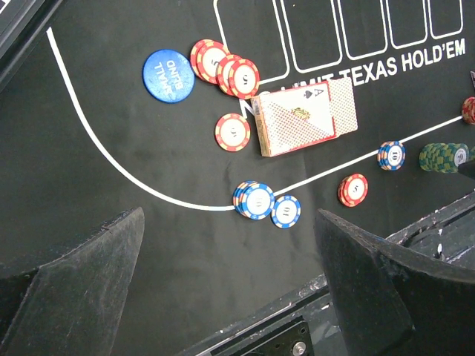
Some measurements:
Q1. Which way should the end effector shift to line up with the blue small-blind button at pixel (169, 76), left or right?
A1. From what I can see, left.

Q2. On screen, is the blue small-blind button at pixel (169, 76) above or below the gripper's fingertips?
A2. In the frame, the blue small-blind button at pixel (169, 76) is above the gripper's fingertips.

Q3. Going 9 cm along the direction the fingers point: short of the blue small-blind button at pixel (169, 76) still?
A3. yes

